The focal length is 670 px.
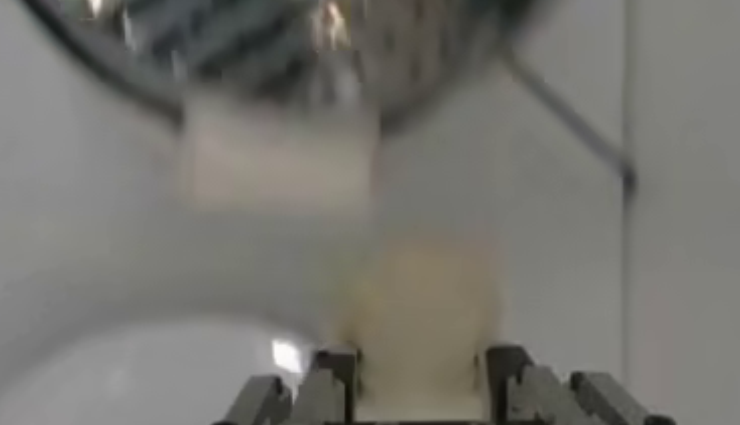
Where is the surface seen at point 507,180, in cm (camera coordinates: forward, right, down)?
(53.3, 11.0, -2.6)

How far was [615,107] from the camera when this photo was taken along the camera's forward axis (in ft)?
1.847

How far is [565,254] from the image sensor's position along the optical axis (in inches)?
21.29

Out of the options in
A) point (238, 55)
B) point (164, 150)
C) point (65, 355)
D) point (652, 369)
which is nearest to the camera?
point (238, 55)

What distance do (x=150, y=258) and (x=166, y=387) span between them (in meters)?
0.087

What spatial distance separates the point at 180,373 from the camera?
450 mm

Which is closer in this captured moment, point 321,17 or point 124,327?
point 321,17

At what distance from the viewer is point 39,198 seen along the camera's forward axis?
1.465 feet

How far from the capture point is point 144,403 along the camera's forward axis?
0.447 m

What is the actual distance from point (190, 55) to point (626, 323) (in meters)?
0.409

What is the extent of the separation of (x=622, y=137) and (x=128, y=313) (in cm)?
41.3

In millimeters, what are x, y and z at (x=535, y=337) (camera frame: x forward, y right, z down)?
(528, 132, 99)

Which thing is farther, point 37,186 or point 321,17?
point 37,186

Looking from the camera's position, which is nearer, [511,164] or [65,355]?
[65,355]

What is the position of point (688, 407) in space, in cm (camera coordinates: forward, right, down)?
(48.5, 23.5, 14.4)

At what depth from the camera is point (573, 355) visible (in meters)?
0.536

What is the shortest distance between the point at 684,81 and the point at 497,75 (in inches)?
5.71

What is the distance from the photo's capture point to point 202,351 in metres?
0.454

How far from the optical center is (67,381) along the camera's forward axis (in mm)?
427

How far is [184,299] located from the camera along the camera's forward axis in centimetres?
46.4

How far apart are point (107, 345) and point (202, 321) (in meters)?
0.062

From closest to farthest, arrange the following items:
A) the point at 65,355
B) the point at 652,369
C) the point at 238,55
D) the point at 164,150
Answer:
the point at 238,55 < the point at 65,355 < the point at 164,150 < the point at 652,369

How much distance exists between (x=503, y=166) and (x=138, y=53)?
0.306m
